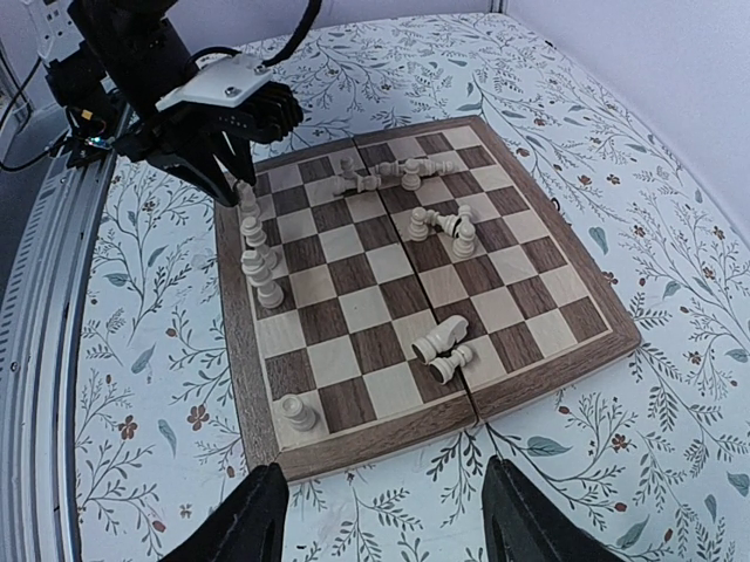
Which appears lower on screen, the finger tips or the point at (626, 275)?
In the shot, the finger tips appear lower than the point at (626, 275).
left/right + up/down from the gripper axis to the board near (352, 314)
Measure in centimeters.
Move the gripper 1.7 cm to the left and 5.1 cm down.
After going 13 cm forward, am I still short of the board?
Yes
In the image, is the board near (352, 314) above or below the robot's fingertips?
The board near (352, 314) appears above the robot's fingertips in the image.
